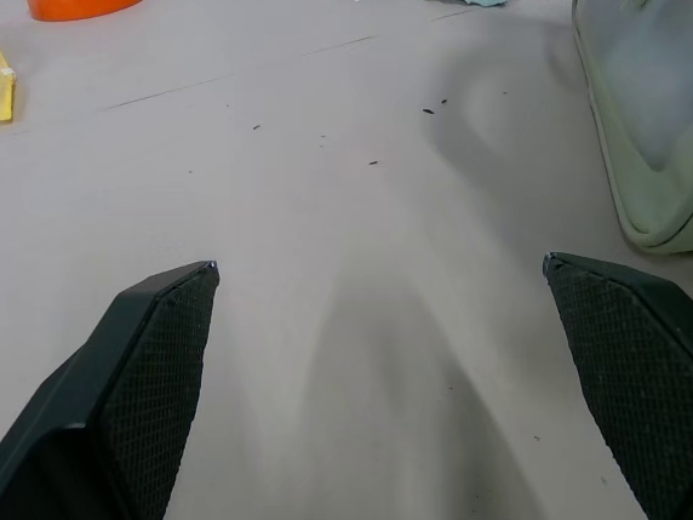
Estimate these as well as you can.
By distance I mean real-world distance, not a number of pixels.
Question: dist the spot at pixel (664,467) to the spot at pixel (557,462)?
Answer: 0.046 metres

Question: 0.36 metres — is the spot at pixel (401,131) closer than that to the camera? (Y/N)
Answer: Y

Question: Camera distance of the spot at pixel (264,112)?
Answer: 0.250 metres

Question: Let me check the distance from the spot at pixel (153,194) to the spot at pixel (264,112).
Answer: 0.082 metres

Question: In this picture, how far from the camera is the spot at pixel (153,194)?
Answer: 0.198 metres

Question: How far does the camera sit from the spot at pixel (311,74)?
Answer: 0.284 metres

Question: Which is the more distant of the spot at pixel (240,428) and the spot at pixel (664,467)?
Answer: The spot at pixel (240,428)

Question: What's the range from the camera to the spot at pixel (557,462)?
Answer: 0.108 metres

